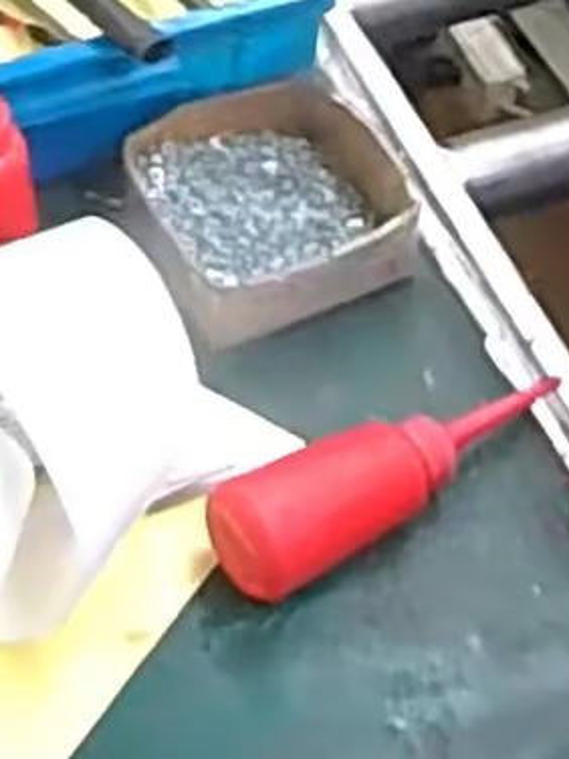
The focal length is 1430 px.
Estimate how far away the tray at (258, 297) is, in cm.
67.7
